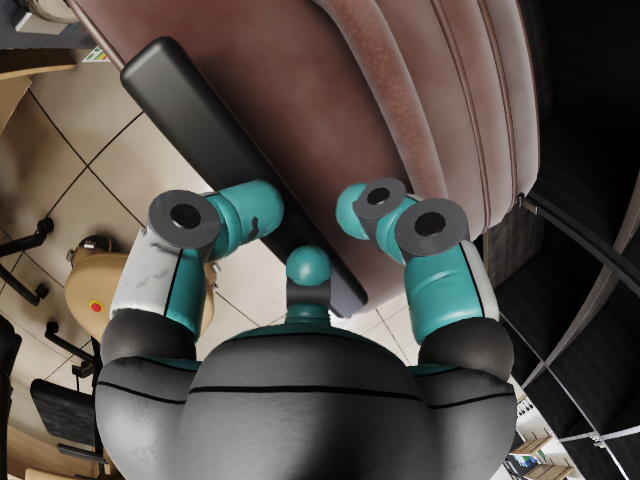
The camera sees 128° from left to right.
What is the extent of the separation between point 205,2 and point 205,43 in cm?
2.3

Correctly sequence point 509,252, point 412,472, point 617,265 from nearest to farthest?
1. point 412,472
2. point 617,265
3. point 509,252

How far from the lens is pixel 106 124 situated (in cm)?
61.0

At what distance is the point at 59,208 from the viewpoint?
666mm

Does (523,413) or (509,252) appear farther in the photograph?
(523,413)

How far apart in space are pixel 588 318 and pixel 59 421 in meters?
1.73

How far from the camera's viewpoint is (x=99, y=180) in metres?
0.69

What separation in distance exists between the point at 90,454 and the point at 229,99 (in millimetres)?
947

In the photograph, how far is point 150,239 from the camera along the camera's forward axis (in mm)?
66

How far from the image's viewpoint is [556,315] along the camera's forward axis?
73.0cm

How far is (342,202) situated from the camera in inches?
4.29

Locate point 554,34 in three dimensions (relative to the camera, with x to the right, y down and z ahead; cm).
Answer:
(55.2, -48.4, 38.1)

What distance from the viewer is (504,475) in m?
2.78

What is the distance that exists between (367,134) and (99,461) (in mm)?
1003

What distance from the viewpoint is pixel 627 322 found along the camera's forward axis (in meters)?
0.53

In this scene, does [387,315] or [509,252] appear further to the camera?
[387,315]

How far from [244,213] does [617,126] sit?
807 mm

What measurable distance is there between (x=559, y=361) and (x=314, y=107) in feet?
3.37

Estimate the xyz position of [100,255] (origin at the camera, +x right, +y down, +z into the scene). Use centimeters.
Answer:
(-60.8, 4.3, 62.7)

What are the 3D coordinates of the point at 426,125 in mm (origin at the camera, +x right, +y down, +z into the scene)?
(58, -62, 139)

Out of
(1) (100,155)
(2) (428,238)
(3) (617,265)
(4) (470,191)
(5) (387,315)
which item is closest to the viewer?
(2) (428,238)

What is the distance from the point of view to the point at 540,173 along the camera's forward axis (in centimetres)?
45.6

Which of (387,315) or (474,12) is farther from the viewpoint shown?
(387,315)
